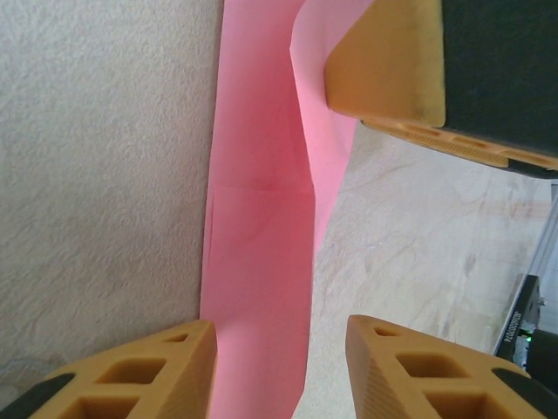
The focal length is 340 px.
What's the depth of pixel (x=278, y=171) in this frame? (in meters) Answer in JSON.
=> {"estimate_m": 0.115}
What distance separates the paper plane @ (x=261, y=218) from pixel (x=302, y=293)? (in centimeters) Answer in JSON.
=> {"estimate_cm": 3.6}
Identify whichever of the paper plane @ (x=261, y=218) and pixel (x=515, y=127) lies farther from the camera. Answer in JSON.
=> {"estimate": "paper plane @ (x=261, y=218)"}
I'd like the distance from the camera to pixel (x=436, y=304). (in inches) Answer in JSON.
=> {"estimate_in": 8.6}
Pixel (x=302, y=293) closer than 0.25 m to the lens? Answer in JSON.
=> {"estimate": true}
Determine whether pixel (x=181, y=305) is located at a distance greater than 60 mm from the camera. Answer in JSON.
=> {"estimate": true}
